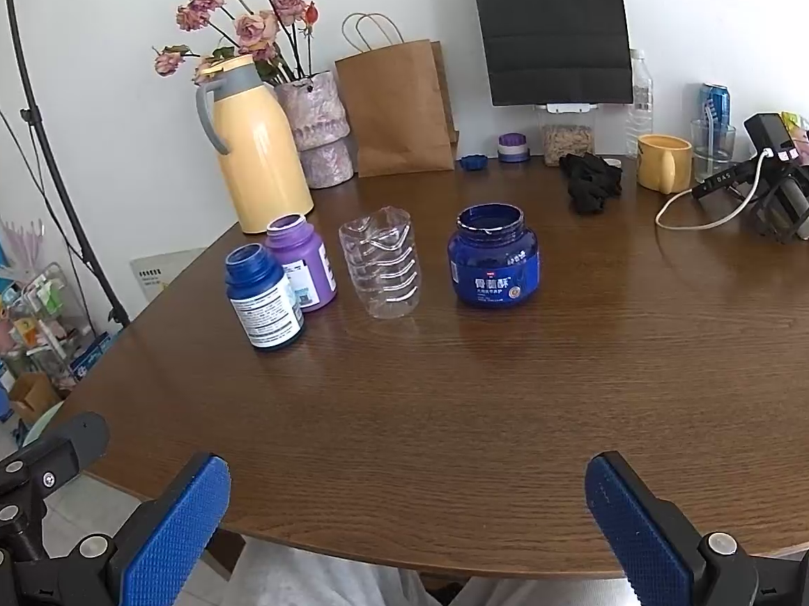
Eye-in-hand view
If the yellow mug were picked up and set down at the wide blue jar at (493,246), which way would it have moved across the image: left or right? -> left
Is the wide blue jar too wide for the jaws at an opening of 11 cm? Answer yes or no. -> no
